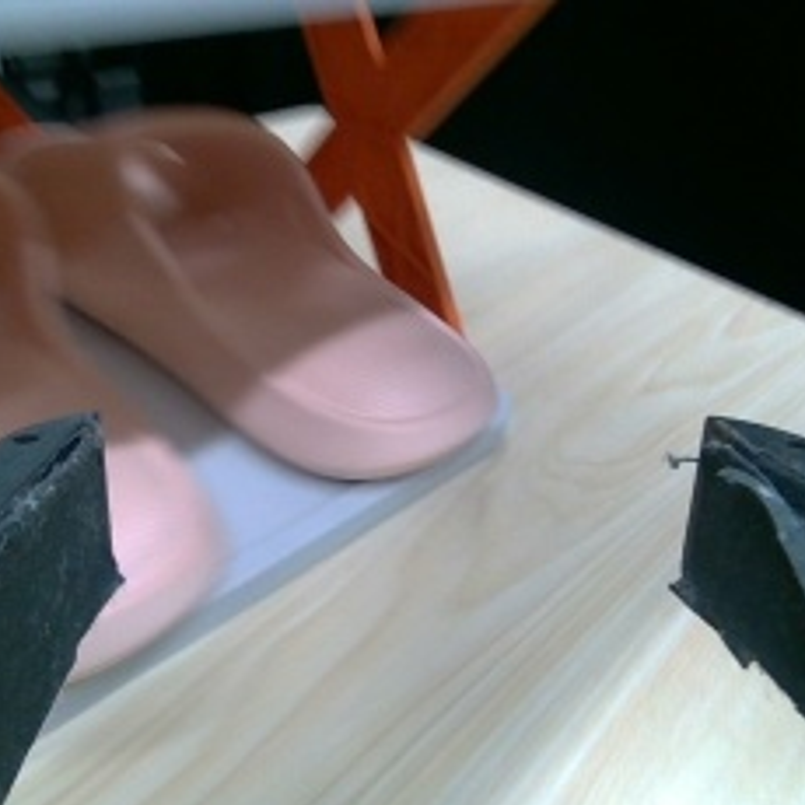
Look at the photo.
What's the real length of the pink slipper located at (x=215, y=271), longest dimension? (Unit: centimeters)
The physical length of the pink slipper located at (x=215, y=271) comes to roughly 17.8 cm.

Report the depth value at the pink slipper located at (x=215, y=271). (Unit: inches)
Measured from the camera, the pink slipper located at (x=215, y=271) is 11.8 in away.

